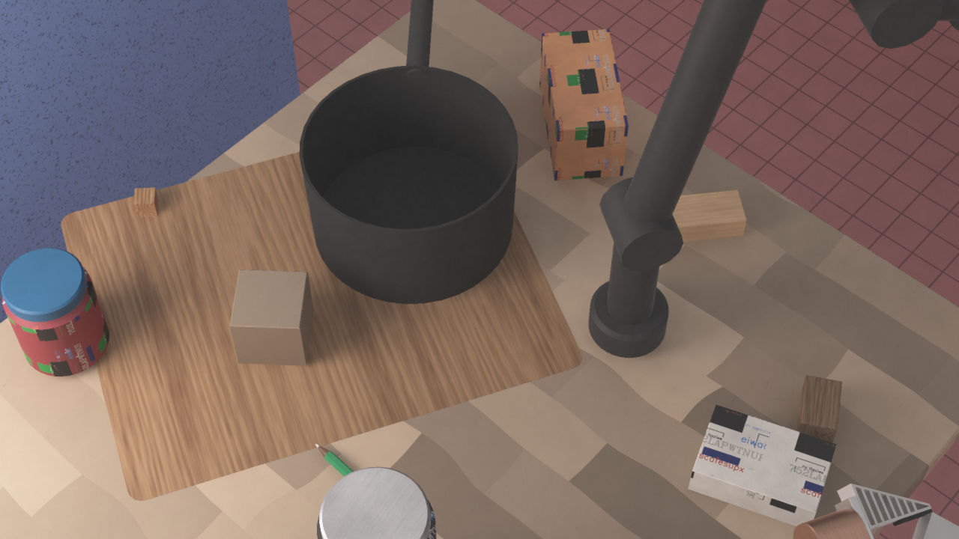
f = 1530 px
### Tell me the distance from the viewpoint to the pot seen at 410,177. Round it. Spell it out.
One hundred fifty-two centimetres

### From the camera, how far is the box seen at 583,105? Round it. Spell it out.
One hundred forty-eight centimetres

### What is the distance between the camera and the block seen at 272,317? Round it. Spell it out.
One hundred thirty-five centimetres

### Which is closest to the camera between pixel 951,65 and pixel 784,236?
Pixel 784,236

